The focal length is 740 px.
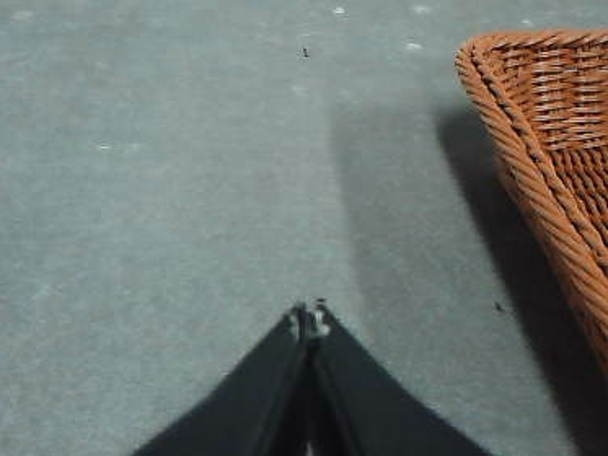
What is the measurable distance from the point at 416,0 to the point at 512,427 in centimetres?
40.5

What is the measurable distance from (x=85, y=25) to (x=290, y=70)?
162 mm

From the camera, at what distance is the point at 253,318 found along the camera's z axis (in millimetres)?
295

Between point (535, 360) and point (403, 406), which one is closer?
point (403, 406)

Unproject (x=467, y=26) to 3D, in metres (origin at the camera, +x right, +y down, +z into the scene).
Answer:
(0.120, -0.148, 0.535)

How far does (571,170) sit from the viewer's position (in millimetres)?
368

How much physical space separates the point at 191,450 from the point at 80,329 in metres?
0.22

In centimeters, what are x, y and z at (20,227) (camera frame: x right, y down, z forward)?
(-12.9, -0.1, 33.8)

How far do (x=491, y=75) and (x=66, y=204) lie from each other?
20.8cm

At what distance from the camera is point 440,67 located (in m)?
0.48

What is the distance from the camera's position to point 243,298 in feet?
1.00

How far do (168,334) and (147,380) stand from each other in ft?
0.07

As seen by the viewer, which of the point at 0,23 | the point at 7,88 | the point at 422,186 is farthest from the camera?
the point at 0,23

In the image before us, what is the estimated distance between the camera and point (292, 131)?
1.354 feet

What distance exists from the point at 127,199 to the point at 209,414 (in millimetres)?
276

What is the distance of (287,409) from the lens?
0.10 meters

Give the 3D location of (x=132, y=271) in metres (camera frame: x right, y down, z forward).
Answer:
(-0.072, 0.018, 0.315)

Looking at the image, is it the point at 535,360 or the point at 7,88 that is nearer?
the point at 535,360

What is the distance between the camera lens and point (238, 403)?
9.6 cm

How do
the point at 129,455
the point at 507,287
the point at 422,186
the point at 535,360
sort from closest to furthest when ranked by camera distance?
the point at 129,455, the point at 535,360, the point at 507,287, the point at 422,186

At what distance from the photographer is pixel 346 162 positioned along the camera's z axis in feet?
1.27

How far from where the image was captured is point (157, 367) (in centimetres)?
27.5

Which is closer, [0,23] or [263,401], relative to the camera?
[263,401]
